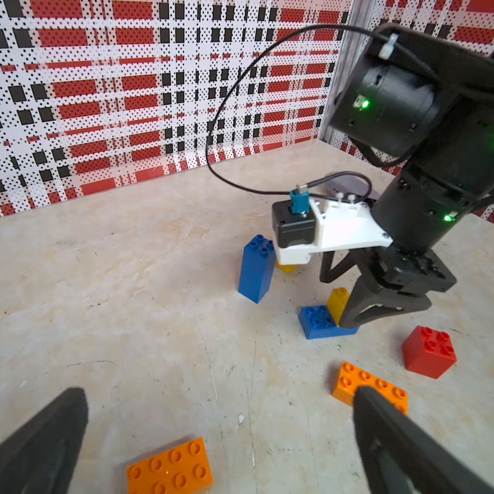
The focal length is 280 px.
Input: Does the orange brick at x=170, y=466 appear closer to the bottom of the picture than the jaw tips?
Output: yes
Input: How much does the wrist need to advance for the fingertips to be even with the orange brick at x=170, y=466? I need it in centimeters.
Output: 6.0 centimeters
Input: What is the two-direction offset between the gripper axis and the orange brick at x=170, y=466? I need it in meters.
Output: 0.037 meters left; 0.160 meters down
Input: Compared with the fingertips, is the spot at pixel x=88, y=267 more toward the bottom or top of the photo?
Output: top
